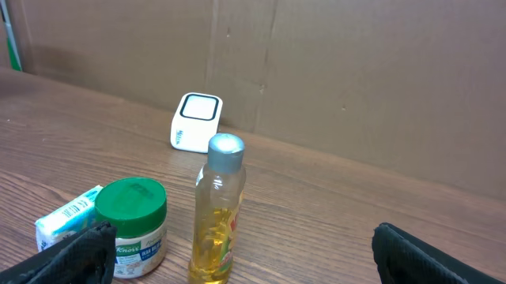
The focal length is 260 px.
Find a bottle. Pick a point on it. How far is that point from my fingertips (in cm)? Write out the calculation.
Where the fingertips would meet: pixel (250, 234), depth: about 9.5 cm
Bottle: pixel (222, 176), depth: about 21.7 cm
Forward = object depth - fingertip depth = 21.7 - 9.5 = 12.2 cm
Right of the fingertips: about -2.3 cm
Down from the fingertips: about -0.5 cm
Distance = sqrt(forward^2 + right^2 + down^2) = sqrt(12.2^2 + (-2.3)^2 + (-0.5)^2) = 12.4 cm
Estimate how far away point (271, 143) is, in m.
0.617
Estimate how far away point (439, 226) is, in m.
0.426
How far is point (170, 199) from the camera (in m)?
0.381
